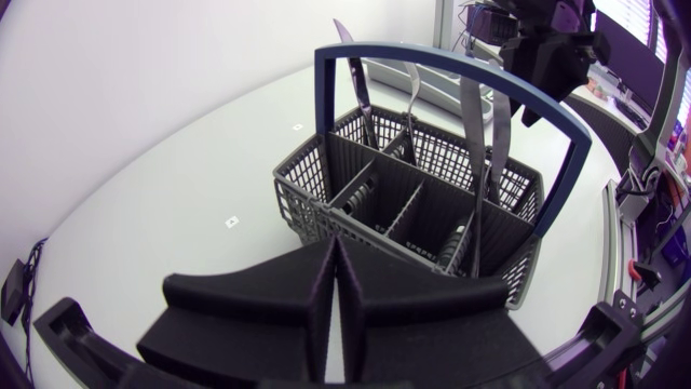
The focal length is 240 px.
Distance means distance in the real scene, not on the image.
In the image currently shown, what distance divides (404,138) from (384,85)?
1.267ft

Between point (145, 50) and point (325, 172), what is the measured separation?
521mm

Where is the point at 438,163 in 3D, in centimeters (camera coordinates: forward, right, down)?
(26.0, 11.7, -1.4)

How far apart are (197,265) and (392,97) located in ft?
1.674

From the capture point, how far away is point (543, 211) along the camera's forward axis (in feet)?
0.451

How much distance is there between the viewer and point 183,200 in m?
0.354

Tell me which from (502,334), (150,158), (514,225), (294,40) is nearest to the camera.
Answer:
(502,334)

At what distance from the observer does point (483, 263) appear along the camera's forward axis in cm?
20.2

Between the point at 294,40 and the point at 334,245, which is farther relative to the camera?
the point at 294,40

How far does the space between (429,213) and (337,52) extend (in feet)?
0.537

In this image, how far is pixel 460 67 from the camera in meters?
0.124

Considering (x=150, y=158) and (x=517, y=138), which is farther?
(x=150, y=158)

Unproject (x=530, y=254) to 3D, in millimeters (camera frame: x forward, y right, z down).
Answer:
(138, 152, 61)

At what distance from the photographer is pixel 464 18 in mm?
1177

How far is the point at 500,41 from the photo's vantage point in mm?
985

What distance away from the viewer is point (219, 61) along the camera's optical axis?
53.7cm

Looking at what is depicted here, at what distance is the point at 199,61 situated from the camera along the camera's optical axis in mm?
496

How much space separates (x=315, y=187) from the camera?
268mm

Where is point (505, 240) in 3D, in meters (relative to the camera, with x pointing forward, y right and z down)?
(0.172, 0.150, 0.056)

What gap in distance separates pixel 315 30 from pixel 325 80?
0.637m

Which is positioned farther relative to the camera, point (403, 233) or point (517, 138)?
point (517, 138)

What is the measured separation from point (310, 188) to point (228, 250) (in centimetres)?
14.1

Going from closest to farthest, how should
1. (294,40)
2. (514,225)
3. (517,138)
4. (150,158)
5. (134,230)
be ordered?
1. (514,225)
2. (134,230)
3. (517,138)
4. (150,158)
5. (294,40)
